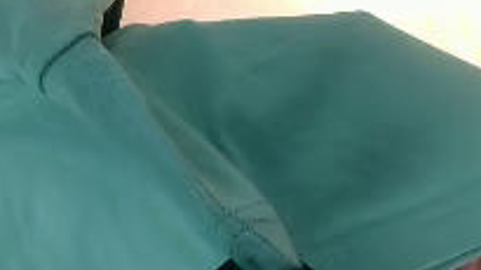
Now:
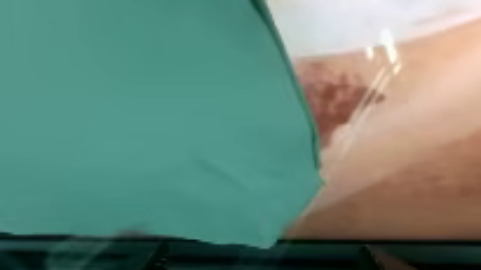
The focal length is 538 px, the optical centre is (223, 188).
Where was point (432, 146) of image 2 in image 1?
out of view
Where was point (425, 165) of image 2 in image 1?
out of view
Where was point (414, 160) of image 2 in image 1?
out of view
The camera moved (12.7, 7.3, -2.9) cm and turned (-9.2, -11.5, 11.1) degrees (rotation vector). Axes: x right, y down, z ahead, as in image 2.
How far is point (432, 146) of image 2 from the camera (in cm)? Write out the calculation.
In image 1: out of view, so can't triangulate
Depth by eye ≈ 26.3 cm
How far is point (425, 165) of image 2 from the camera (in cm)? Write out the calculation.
In image 1: out of view, so can't triangulate
Depth by eye ≈ 26.9 cm
